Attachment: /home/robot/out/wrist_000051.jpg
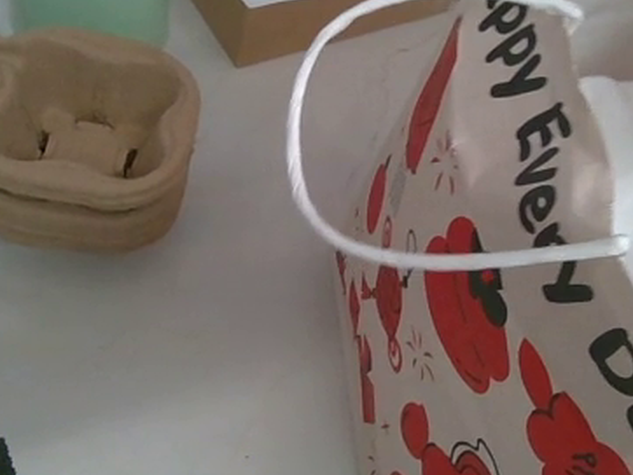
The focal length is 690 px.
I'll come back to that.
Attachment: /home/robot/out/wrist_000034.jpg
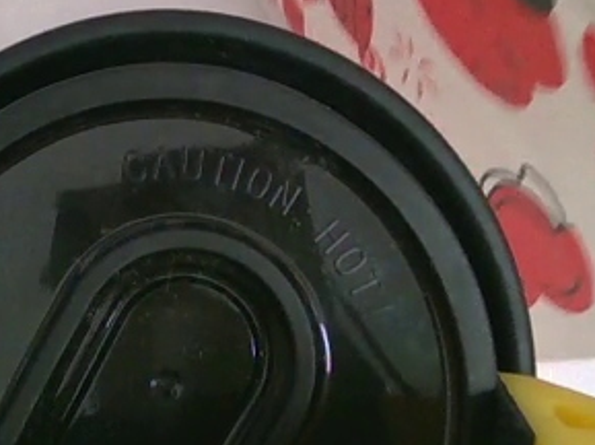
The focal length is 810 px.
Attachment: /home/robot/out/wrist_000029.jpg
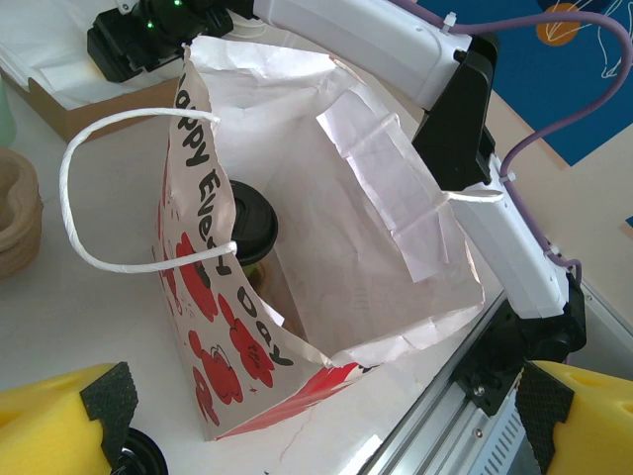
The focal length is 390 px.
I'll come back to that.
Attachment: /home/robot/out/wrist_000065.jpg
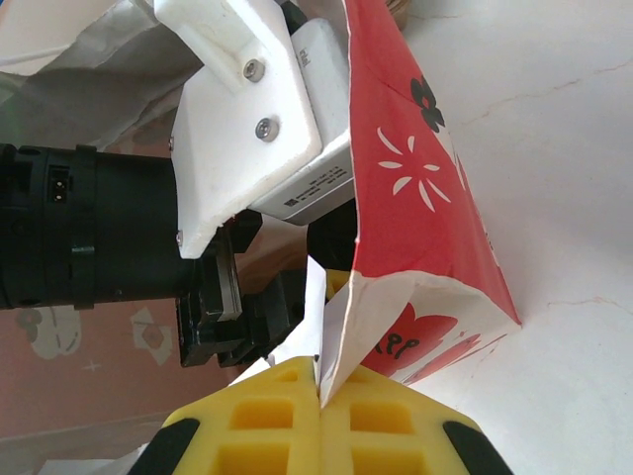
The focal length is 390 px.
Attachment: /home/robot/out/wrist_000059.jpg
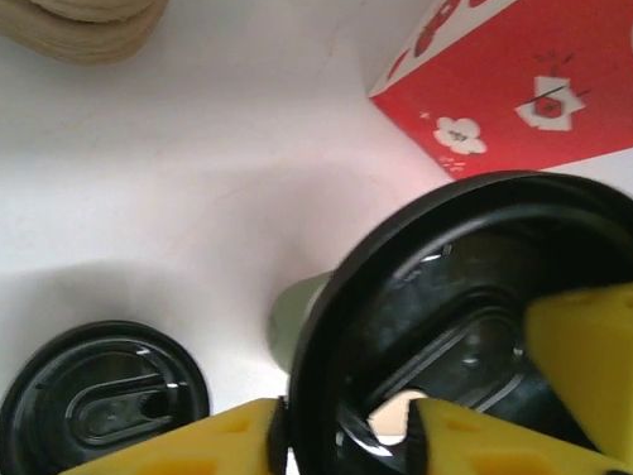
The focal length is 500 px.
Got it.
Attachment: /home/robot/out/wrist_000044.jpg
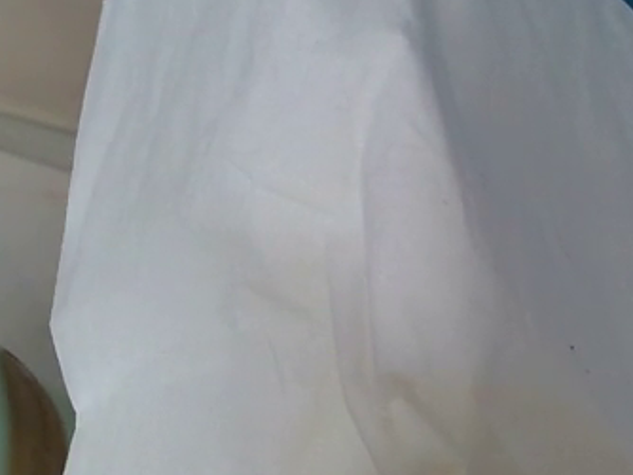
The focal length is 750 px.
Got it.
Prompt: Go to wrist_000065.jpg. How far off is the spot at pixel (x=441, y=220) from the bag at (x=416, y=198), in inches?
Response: About 0.5 inches.

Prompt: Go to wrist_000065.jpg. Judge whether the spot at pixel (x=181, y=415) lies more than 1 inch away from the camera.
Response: Yes.

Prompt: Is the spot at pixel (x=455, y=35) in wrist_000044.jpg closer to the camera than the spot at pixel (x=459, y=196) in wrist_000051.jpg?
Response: Yes.

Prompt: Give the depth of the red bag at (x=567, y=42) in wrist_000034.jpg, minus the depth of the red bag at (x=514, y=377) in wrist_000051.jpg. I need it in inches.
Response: -1.3 inches.

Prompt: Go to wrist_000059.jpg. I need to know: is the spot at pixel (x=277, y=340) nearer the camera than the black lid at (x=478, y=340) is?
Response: No.

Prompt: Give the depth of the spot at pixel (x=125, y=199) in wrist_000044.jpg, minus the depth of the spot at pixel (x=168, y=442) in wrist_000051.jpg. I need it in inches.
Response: -8.8 inches.

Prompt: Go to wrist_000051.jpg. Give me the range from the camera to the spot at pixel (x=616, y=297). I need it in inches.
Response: About 5.8 inches.

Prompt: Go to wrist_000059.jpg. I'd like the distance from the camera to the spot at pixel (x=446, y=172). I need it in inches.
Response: About 15.3 inches.

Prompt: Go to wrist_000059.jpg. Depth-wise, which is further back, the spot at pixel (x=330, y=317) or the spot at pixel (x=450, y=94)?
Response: The spot at pixel (x=450, y=94).

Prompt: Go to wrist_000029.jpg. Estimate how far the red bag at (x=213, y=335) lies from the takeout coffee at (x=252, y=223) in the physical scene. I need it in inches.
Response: About 4.5 inches.

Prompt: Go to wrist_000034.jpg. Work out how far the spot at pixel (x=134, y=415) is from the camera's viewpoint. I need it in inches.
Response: About 3.4 inches.

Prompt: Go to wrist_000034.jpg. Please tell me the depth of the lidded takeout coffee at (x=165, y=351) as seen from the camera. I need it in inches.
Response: About 3.5 inches.

